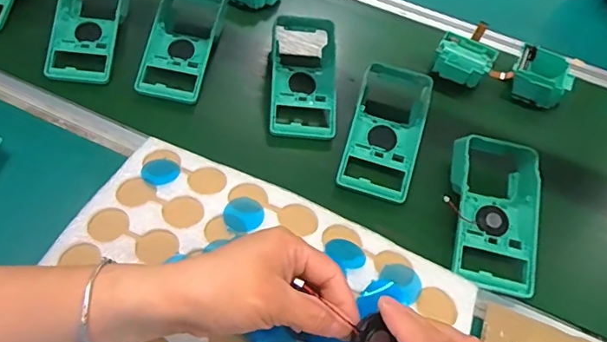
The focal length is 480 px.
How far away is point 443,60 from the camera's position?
2.265 ft

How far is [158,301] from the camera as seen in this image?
0.849 feet

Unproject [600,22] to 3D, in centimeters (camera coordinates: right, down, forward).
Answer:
(48.9, -24.5, 89.4)

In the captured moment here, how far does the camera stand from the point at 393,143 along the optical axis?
601mm

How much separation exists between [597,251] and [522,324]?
34.51 inches

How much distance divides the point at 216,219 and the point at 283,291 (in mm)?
149

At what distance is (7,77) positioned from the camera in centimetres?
60.4

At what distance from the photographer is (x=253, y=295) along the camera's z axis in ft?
0.866

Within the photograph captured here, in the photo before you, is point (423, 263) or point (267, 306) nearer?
point (267, 306)

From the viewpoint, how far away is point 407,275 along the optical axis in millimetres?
409

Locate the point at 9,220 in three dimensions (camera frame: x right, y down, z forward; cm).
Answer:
(-33.3, 5.6, 50.8)

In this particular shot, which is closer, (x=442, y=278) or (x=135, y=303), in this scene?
(x=135, y=303)

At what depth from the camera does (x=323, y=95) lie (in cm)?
62.6

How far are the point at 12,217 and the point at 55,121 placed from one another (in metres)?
0.123

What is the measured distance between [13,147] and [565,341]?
61.5 centimetres

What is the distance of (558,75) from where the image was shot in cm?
73.4

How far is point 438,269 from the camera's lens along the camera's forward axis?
422 millimetres

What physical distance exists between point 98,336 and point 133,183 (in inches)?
6.92

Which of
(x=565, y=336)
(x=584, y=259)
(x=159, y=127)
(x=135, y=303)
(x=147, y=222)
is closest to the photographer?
(x=135, y=303)

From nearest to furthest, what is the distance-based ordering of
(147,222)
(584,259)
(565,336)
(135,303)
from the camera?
(135,303)
(147,222)
(565,336)
(584,259)

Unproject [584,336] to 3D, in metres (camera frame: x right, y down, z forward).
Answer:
(0.274, 0.164, 0.501)

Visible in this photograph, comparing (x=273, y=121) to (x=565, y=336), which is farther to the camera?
(x=273, y=121)

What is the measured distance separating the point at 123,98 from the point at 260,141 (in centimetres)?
18.6
